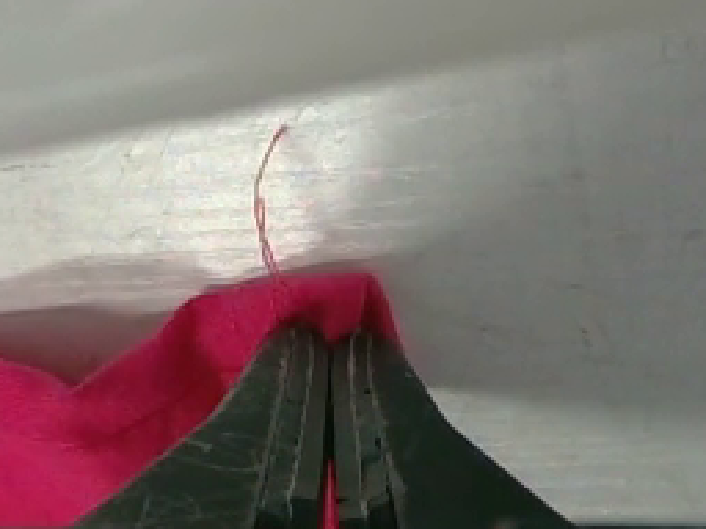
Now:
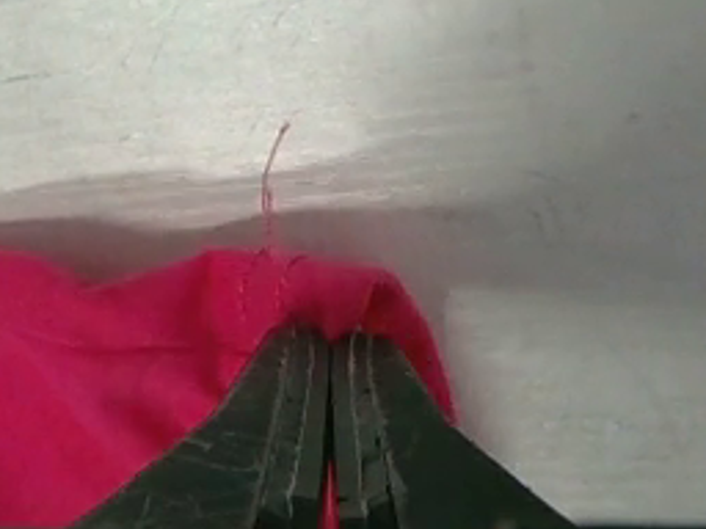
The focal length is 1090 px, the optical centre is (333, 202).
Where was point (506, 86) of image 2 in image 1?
[541, 193]
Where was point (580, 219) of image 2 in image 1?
[618, 330]
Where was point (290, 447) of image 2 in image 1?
on the gripper
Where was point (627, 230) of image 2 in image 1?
[668, 343]
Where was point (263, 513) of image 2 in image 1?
on the gripper
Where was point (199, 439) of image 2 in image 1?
on the gripper
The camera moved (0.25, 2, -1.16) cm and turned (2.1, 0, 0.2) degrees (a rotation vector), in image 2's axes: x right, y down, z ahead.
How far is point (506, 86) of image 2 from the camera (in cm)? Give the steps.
In image 1: (541, 193)
Lens distortion: small
Corrected for the turn = (541, 193) rotated by (-2.1, 0, -0.2) degrees = (541, 232)
Disparity in y = 232 - 86 = 146 px
Pixels from centre = 232 - 202 = 30 px
Depth = (focal length * move down - pixels from centre * move ahead) / disparity = (1090 * 2 - 30 * (-1.16)) / 146 = (2180 - (-34.8)) / 146 = 2214.8 / 146 = 15.2 cm
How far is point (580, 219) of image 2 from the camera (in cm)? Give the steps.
In image 1: (618, 330)
Lens distortion: small
Corrected for the turn = (618, 330) rotated by (-2.1, 0, -0.2) degrees = (620, 370)
Disparity in y = 370 - 219 = 151 px
Pixels from centre = 370 - 202 = 168 px
Depth = (focal length * move down - pixels from centre * move ahead) / disparity = (1090 * 2 - 168 * (-1.16)) / 151 = (2180 - (-194.88)) / 151 = 2374.88 / 151 = 15.7 cm
